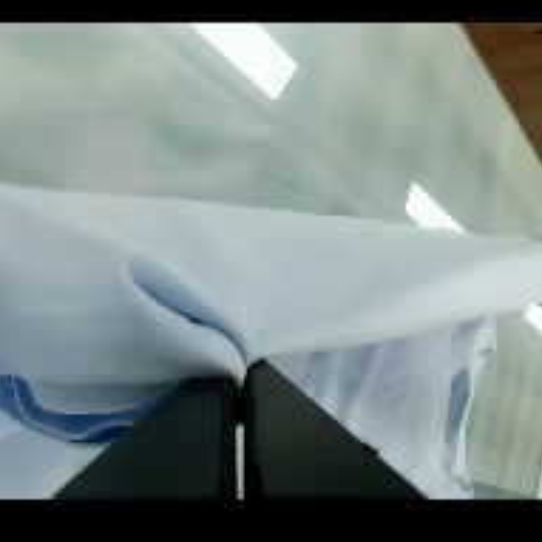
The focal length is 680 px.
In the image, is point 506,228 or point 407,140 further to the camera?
point 506,228

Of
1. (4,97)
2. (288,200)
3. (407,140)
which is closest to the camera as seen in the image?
(4,97)

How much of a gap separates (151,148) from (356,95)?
19.5cm

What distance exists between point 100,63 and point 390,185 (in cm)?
27.3

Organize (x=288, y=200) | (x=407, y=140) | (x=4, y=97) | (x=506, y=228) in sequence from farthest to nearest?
(x=506, y=228)
(x=407, y=140)
(x=288, y=200)
(x=4, y=97)

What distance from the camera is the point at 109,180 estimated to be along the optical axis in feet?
1.00

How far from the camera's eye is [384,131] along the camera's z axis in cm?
50.2

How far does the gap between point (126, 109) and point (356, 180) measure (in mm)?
207

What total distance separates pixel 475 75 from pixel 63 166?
458 mm

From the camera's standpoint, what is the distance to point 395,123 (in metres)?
0.52

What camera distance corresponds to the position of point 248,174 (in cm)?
38.2

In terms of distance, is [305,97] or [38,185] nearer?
[38,185]

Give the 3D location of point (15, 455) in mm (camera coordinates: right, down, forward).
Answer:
(-103, 75, 272)

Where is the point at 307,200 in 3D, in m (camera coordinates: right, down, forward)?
(0.023, -0.045, 0.430)

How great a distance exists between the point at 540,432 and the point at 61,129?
0.80 m

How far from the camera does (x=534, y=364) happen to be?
85.2 centimetres

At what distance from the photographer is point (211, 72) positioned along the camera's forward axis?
35.4 centimetres

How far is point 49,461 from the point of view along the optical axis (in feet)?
0.93

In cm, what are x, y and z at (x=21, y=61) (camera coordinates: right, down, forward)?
(-9.9, -8.4, 26.8)

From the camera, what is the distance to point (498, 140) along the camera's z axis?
687 mm

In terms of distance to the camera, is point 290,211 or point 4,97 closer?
point 4,97

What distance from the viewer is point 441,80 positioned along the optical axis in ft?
1.88

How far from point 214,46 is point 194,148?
0.06m
